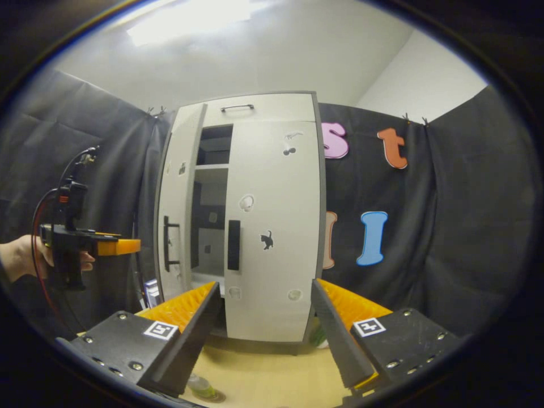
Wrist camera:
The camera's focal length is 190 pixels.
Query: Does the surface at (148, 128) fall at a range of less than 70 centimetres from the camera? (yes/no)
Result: No.
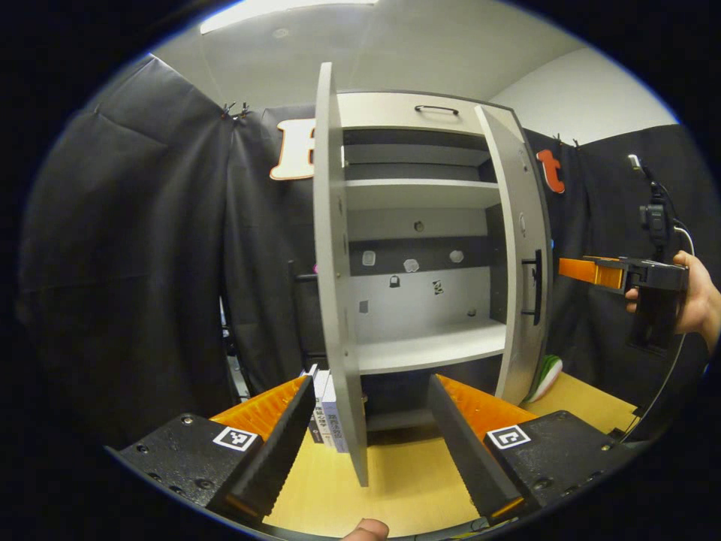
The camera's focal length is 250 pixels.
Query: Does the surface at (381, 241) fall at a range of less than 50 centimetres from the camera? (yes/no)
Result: No.
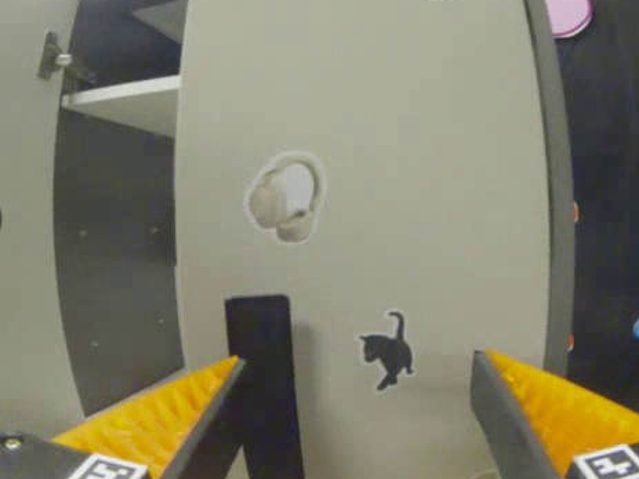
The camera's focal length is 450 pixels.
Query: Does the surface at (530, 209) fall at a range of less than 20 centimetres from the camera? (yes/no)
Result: No.
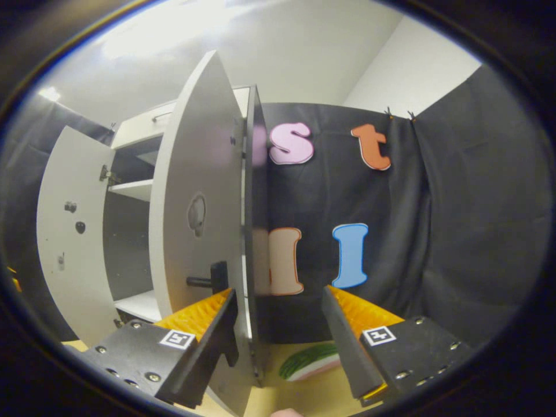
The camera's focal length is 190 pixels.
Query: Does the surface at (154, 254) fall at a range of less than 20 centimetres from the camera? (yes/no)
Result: Yes.
